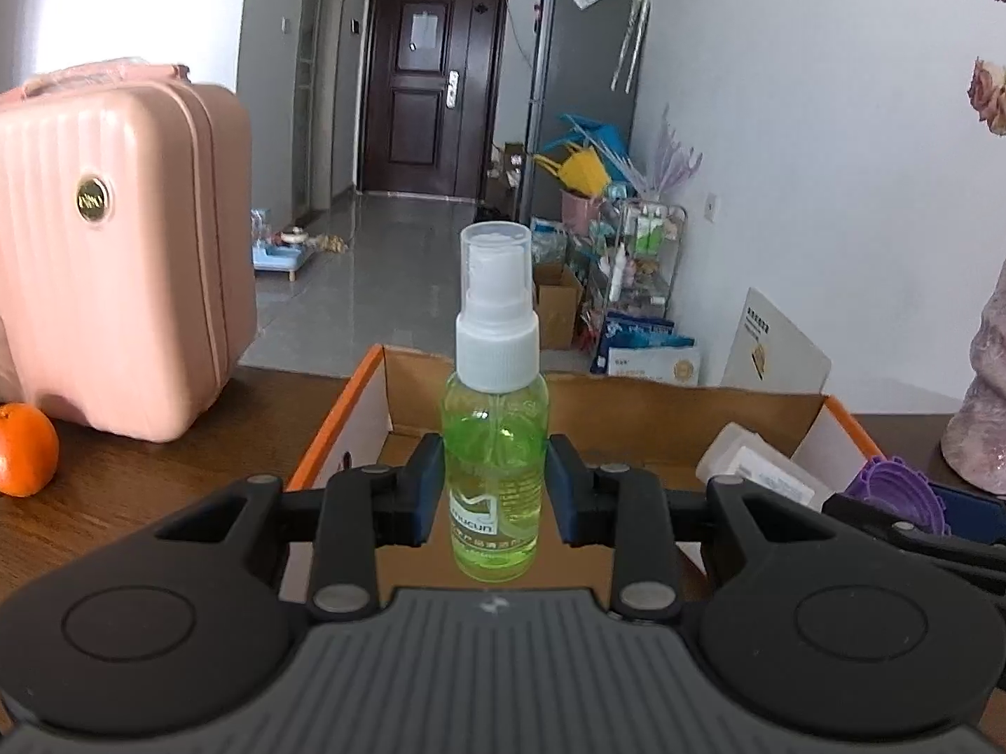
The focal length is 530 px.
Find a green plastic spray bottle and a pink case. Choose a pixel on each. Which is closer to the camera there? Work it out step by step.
Green plastic spray bottle: pixel (497, 401), depth ~ 12.7 cm
Pink case: pixel (120, 306), depth ~ 24.2 cm
Compare the depths: 12.7 < 24.2
Closer: green plastic spray bottle
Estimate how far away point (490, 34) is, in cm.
389.1
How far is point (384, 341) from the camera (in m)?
2.098
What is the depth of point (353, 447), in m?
0.273
